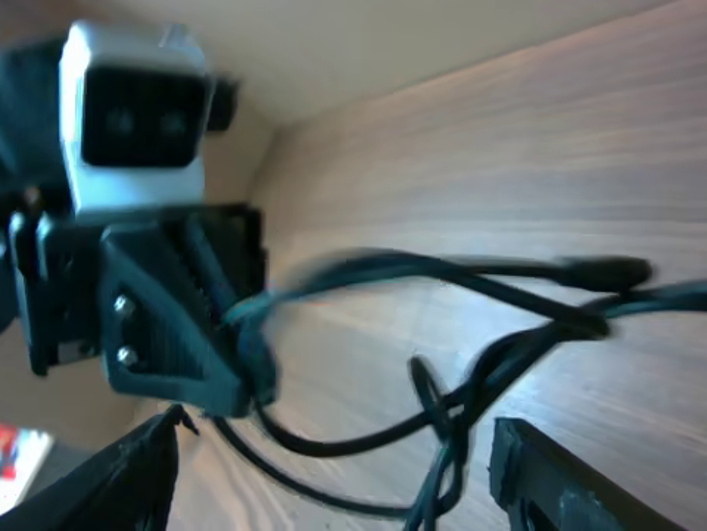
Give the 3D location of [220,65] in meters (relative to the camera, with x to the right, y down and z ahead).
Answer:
(-0.265, -0.396, 0.936)

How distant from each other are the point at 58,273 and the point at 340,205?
56.9cm

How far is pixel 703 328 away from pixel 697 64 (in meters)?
0.231

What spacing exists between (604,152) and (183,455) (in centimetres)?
69.3

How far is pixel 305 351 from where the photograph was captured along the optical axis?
2.017ft

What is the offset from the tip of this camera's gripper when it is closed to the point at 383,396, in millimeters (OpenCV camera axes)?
(33, 97, 387)

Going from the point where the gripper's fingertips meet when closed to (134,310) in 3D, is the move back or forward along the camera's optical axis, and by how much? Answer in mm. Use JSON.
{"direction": "forward", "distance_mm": 74}

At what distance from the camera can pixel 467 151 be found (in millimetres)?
559

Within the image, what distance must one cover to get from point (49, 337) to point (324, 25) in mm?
640

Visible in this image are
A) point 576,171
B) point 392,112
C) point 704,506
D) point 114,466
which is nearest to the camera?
point 114,466

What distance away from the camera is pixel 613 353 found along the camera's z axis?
1.119 feet

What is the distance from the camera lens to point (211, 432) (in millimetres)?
698

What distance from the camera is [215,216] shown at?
0.190 m

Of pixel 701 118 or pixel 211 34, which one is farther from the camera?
pixel 211 34

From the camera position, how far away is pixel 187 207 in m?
0.193

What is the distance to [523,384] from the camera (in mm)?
379

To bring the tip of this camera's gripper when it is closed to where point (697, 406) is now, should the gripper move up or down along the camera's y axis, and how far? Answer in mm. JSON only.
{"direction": "down", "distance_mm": 51}

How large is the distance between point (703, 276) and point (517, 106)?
28.4cm

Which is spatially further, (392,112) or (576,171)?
(392,112)

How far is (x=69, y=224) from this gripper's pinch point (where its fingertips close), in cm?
12.7

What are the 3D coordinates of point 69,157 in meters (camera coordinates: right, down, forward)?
(-0.100, -0.038, 0.165)

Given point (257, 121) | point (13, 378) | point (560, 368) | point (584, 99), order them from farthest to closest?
point (257, 121) → point (13, 378) → point (584, 99) → point (560, 368)

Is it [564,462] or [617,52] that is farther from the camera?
[617,52]

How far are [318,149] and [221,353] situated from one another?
0.765m

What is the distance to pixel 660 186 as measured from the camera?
0.371 meters

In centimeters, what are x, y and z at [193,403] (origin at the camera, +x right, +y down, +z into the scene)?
(-5.2, 4.5, 15.4)

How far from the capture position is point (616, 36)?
47.2cm
